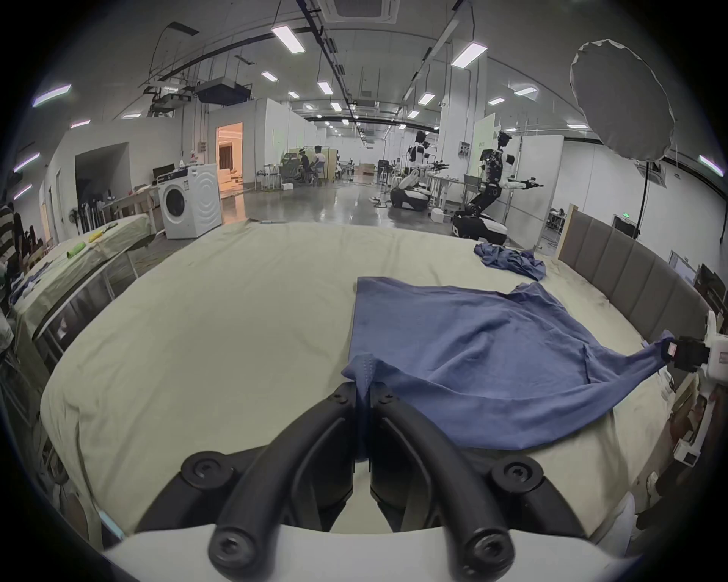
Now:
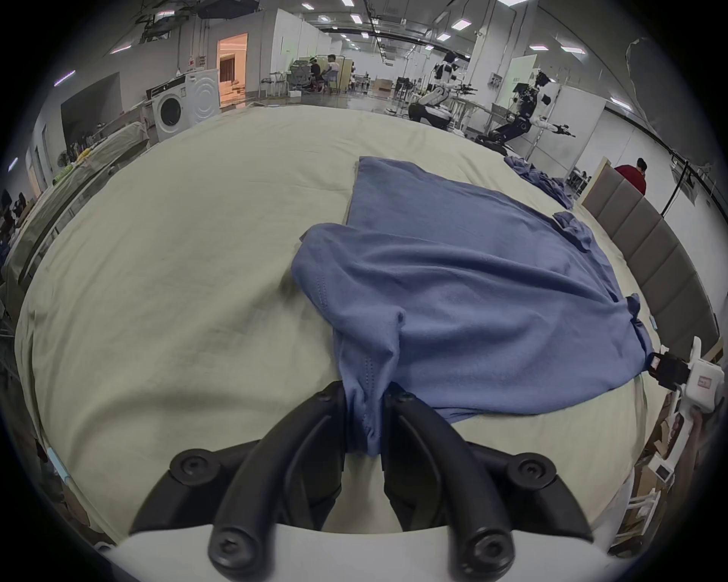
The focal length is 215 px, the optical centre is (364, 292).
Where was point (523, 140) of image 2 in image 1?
[498, 203]
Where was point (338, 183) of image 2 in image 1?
[319, 345]
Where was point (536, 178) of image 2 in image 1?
[504, 262]
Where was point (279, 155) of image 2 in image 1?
[274, 310]
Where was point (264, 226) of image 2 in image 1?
[271, 392]
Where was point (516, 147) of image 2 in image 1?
[493, 213]
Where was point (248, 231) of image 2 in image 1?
[262, 395]
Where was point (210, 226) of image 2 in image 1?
[234, 387]
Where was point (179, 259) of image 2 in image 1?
[219, 412]
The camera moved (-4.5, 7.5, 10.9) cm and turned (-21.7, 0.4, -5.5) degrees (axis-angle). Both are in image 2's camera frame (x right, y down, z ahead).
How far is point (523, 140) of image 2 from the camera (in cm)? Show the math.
Same point in image 1: (498, 203)
Lens distortion: too large to triangulate
Depth by eye ≈ 227.1 cm
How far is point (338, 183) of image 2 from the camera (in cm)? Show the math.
Same point in image 1: (319, 345)
Lens distortion: too large to triangulate
Depth by eye ≈ 22.8 cm
